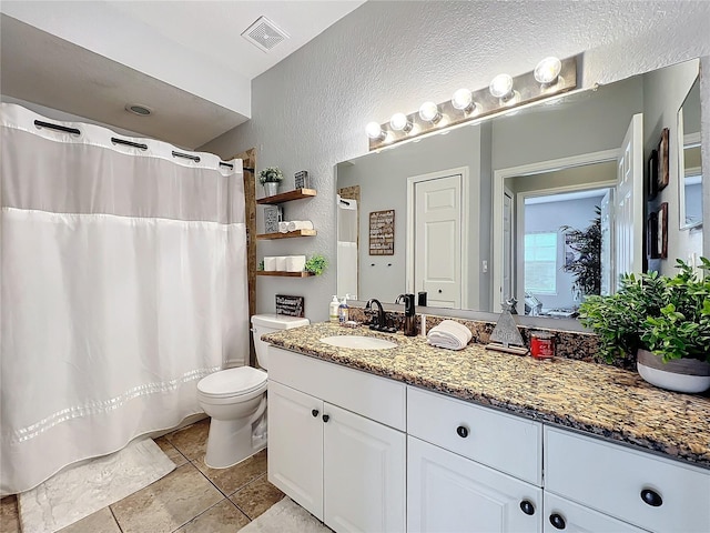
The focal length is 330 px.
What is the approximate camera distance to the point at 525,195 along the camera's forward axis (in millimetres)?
1358

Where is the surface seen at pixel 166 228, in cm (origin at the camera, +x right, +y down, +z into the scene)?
(-124, -25, 216)

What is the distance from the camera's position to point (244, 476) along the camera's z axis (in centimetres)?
180

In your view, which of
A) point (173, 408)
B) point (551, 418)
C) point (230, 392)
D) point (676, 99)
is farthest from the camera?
point (173, 408)

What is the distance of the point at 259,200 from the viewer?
7.81 feet

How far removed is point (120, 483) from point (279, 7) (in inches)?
108

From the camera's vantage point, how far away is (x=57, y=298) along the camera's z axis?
1744 mm

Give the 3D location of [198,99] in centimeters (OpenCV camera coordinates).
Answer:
(-109, -116, 228)

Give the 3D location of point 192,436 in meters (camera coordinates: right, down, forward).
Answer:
(-1.11, 1.16, 2.22)

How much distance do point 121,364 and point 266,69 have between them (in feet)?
7.35

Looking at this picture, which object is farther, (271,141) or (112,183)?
(271,141)

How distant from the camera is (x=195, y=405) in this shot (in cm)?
228

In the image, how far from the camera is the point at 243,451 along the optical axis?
77.3 inches

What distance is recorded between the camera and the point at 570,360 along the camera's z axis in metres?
1.21

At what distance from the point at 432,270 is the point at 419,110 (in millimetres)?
791

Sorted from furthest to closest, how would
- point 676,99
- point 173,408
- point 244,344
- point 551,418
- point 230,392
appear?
point 244,344
point 173,408
point 230,392
point 676,99
point 551,418

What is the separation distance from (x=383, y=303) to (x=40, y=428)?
6.15 feet

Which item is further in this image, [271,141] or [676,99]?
[271,141]

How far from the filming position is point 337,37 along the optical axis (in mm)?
1994

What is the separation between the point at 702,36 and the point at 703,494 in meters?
1.30

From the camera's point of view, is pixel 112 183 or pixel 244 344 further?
pixel 244 344

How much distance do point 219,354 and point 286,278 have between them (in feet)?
2.43

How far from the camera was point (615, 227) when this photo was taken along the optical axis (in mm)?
1178
